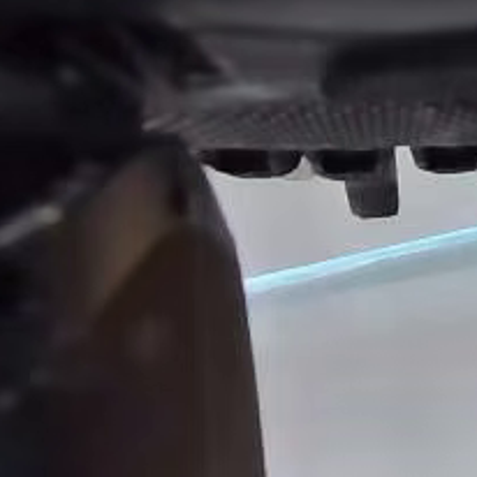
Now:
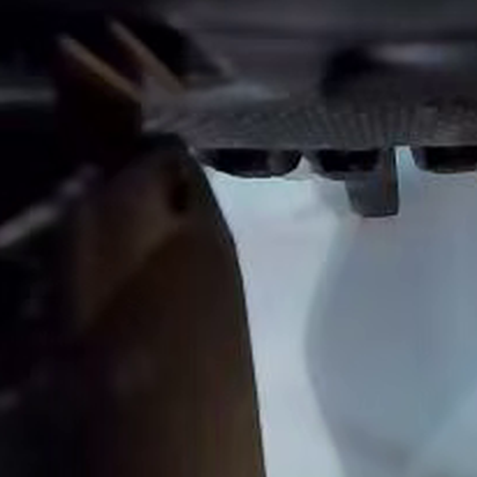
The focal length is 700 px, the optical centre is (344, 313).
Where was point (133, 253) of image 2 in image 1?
on the gripper
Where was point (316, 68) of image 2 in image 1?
on the gripper
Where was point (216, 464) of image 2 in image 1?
on the gripper
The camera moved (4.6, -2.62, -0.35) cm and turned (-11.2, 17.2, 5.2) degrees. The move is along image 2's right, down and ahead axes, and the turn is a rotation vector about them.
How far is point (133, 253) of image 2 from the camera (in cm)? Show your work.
Match in image 1: it moves with the camera, so can't triangulate
Estimated depth ≈ 5.3 cm
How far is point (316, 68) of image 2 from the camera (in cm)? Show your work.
Match in image 1: it moves with the camera, so can't triangulate
Estimated depth ≈ 6.2 cm
